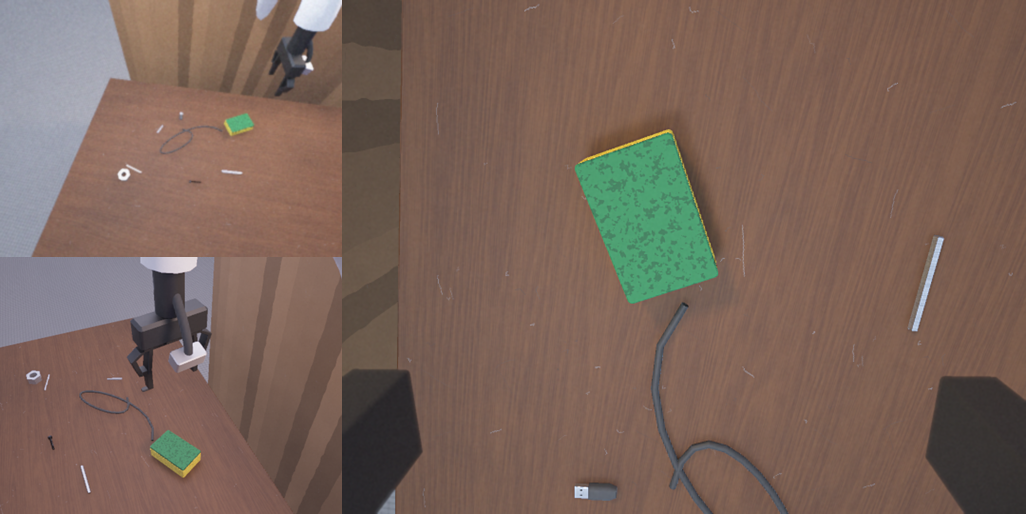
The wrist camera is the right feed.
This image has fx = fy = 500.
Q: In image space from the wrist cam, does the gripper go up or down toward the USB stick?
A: down
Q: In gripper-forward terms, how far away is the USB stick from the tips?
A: approx. 0.292 m
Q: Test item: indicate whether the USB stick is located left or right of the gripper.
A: left
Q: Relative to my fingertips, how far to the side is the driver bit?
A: 0.188 m to the right
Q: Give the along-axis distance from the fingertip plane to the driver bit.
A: approx. 0.293 m
